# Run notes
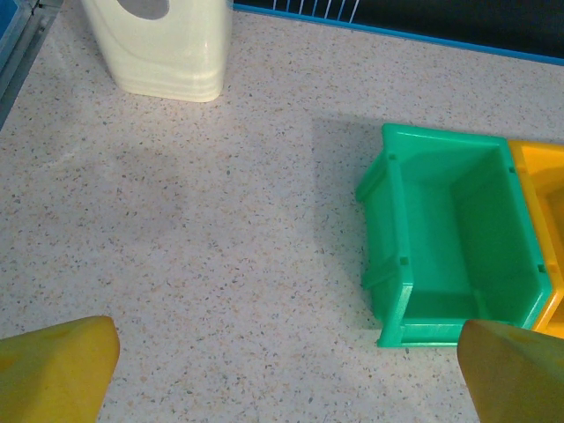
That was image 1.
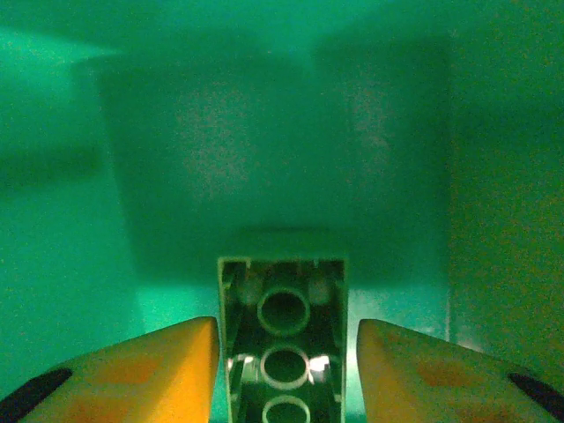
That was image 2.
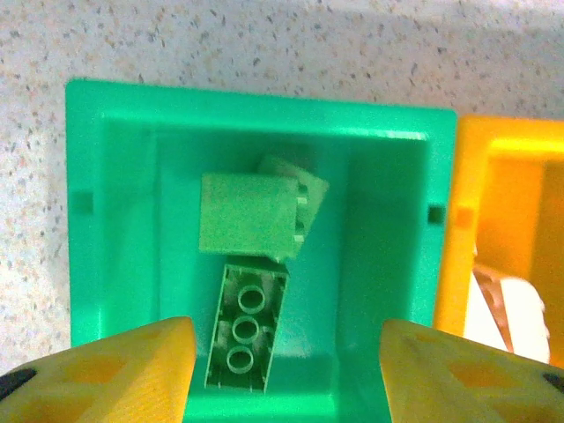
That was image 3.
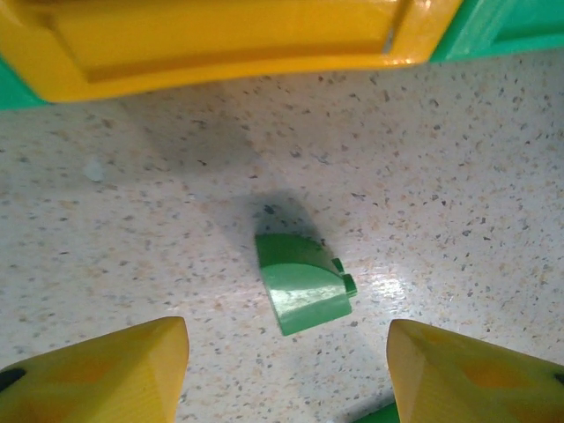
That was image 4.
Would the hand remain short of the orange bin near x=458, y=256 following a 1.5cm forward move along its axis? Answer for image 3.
yes
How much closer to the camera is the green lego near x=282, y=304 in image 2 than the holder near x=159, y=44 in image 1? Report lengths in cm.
21.7cm
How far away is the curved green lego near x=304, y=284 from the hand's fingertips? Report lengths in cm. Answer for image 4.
3.5cm
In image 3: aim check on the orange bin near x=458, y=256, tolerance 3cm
no
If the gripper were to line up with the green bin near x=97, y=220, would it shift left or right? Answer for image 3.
left
